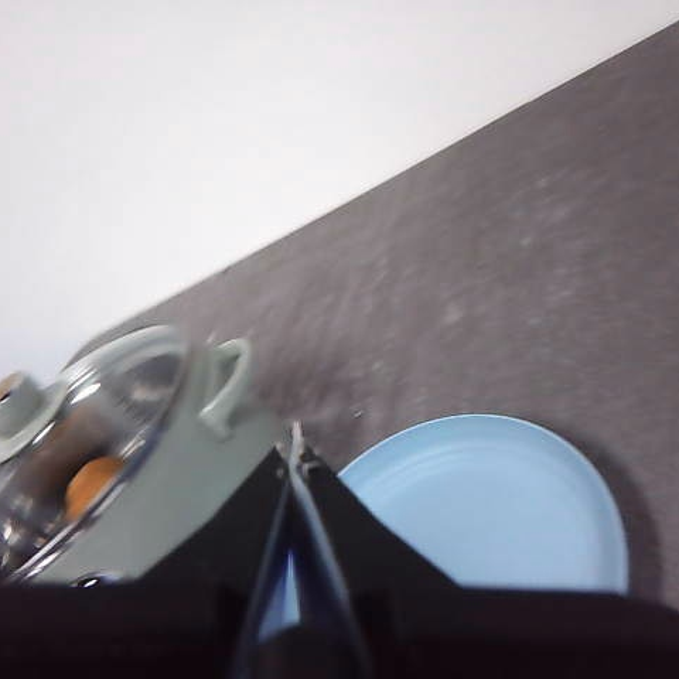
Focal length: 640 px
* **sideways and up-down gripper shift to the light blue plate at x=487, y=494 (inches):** 4 to the right, 5 down
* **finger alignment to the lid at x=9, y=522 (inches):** 8 to the left, 9 down
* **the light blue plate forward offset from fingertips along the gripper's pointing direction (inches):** 7
